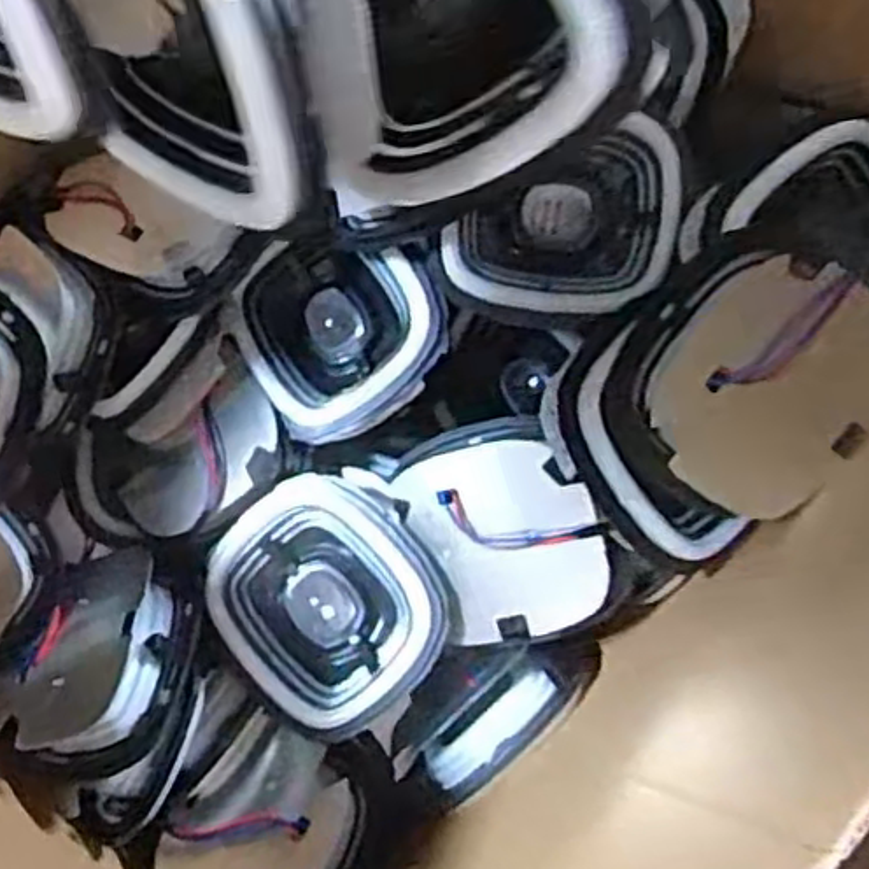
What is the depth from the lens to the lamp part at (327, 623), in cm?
62.2
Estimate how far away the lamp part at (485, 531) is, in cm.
59.1
